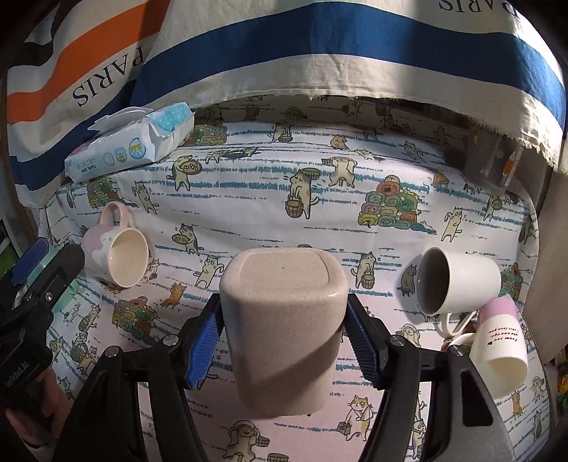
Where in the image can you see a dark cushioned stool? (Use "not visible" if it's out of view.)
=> not visible
Locate a white mug and estimate the distance from the camera (mm). (Use "not visible" if it's out of view.)
=> (458, 281), 177 millimeters
Could you tell me how far apart the cat-print cloth located at (248, 185) and pixel (106, 162) really are? Measure in mm. Tell me briefly. (Use "not visible" if it's out of view.)
=> About 196 millimeters apart.
Find the beige speckled square cup. Give the pixel, then the depth in mm. (Use "not visible" if it's out of view.)
=> (284, 320), 87 millimeters
Say how far pixel (351, 187) is from pixel (386, 173). Measure in mm. Tell me briefly.
=> It comes to 40 millimeters.
Which is nearer to us in this shot, pixel (413, 355) or pixel (347, 65)? Tell me briefly.
=> Pretty sure it's pixel (413, 355).
